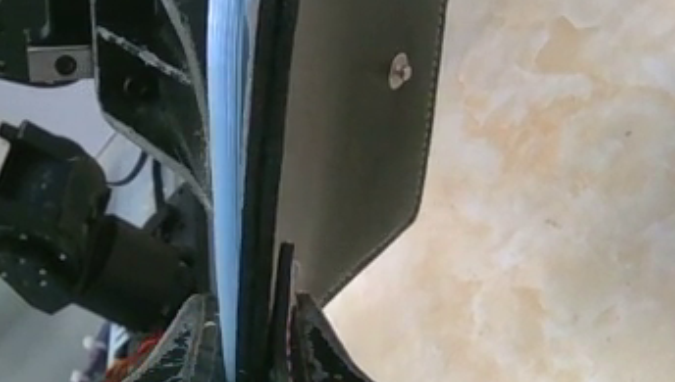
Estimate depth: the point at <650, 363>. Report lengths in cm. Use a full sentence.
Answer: Measured from the camera, the point at <650, 363> is 28.2 cm away.
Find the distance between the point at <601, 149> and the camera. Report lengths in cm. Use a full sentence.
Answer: The point at <601, 149> sits 34.3 cm from the camera.
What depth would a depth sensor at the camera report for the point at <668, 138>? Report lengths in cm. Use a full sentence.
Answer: The point at <668, 138> has a depth from the camera of 32.1 cm.
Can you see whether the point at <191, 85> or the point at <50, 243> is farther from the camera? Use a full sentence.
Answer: In terms of distance to the camera, between the point at <191, 85> and the point at <50, 243> the larger belongs to the point at <50, 243>.
